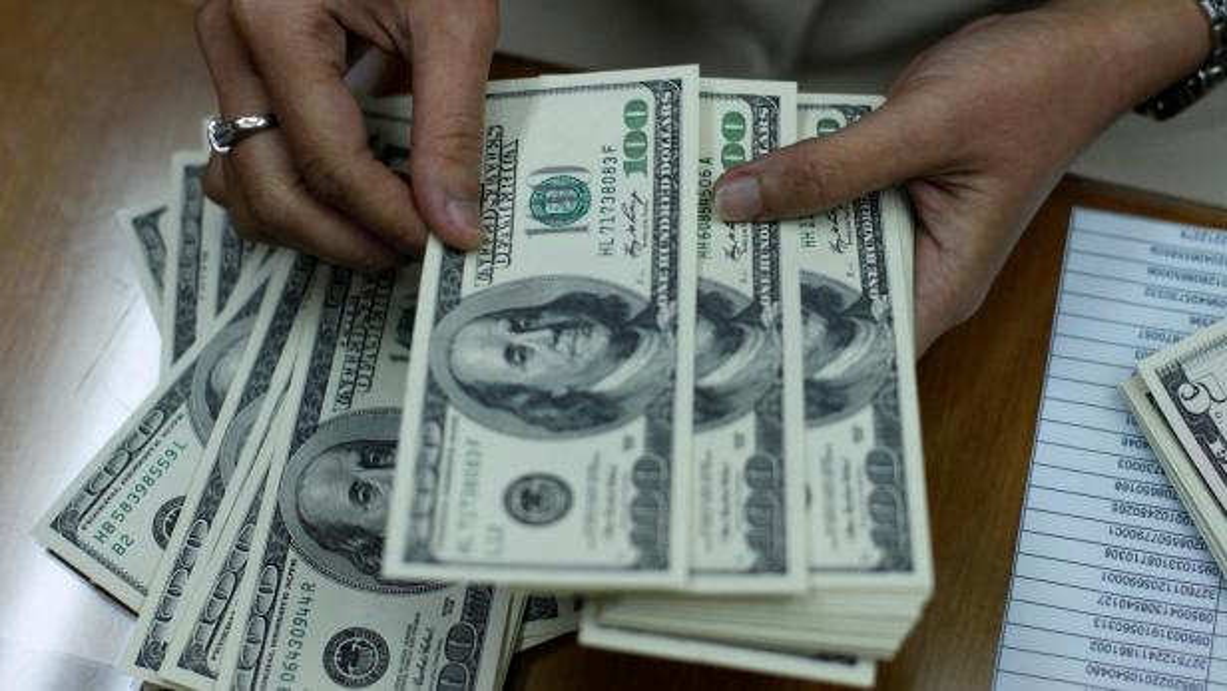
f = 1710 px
The 100 dollar bill at <560, 347> is roughly 7.4 centimetres across.
The distance between the lens and the 100 dollar bill at <560, 347> is 45.3 centimetres.
